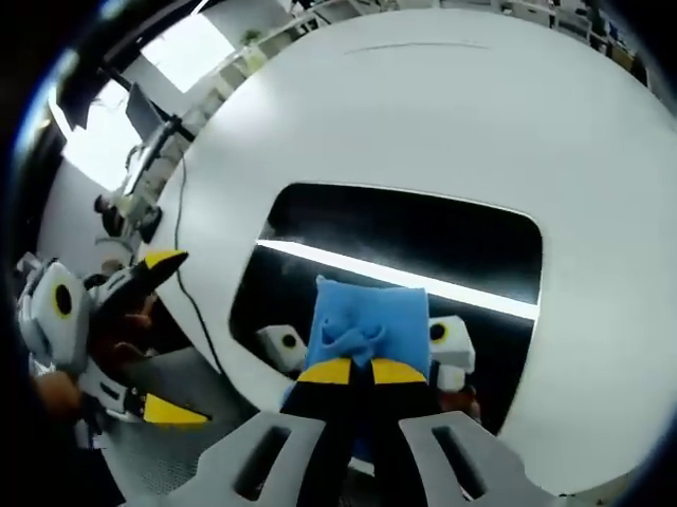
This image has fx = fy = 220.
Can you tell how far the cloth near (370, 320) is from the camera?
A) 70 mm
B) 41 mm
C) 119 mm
C) 119 mm
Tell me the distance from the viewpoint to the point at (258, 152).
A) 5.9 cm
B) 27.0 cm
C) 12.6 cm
B) 27.0 cm
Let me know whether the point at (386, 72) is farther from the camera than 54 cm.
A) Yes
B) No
B) No
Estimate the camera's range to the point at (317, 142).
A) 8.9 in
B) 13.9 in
A) 8.9 in
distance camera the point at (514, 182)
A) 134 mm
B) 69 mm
A) 134 mm
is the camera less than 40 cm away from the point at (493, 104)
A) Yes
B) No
A) Yes
